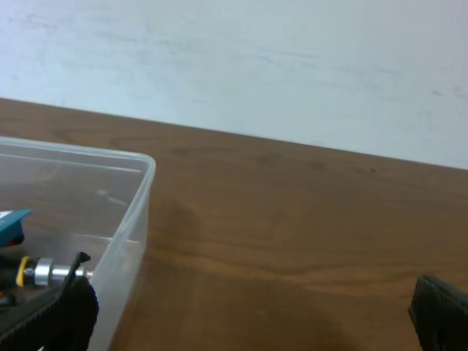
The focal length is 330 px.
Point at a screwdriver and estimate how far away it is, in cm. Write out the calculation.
Pixel: (3, 271)
Opposite edges: (3, 256), (6, 289)
Span in pixels = √((6 − 3)² + (289 − 256)²) = 33 px
True span ≈ 2.6 cm
Depth = focal length × true span / span in pixels = 330 × 2.6 / 33 = 26.0 cm
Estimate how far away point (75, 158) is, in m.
0.294
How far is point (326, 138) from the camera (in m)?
0.600
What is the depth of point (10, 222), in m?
0.263
